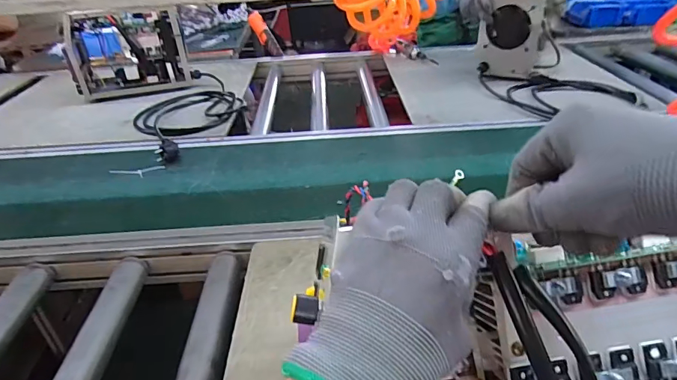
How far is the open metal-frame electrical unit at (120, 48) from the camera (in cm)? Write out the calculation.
Endpoints: (64, 55), (187, 55)
True size ≈ 35.0 cm
Apparent size = 187 - 64 = 123 px
Focal length ≈ 440 px
Depth = focal length · true size / apparent size = 440 · 35.0 / 123 = 125.2 cm
